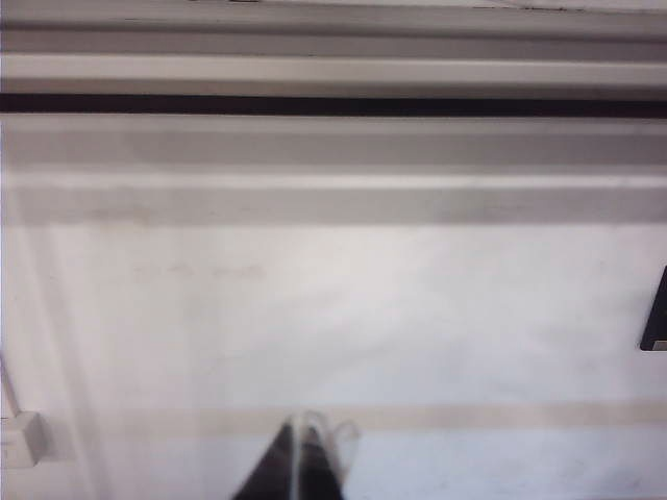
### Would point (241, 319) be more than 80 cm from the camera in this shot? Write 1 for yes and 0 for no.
0

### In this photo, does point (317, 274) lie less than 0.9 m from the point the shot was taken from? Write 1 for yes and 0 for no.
1

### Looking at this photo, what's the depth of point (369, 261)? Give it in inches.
15.4 in

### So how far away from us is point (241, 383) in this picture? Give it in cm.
43.2 cm

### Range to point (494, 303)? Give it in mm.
416 mm

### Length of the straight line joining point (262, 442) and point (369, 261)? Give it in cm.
21.5 cm

